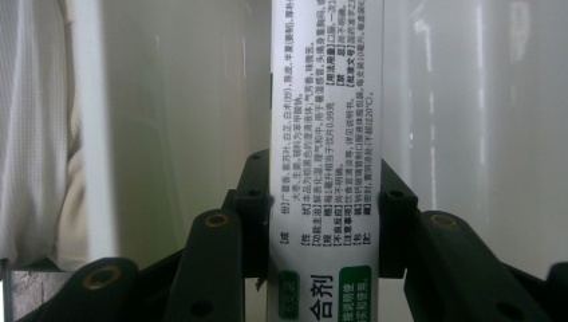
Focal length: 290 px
The straight-line distance between the spot at x=248, y=26 and the medicine box seen at x=326, y=134 is 15.0 cm.
The vector from the spot at x=519, y=215 to the spot at x=540, y=179 has a length of 2.6 cm.
Along the camera's viewing axis, the medicine box seen at x=326, y=134 is 7.7 cm out.
Looking through the camera, the spot at x=331, y=145 is about 7.8 cm away.
The depth at the spot at x=259, y=120 is 20.0 cm.
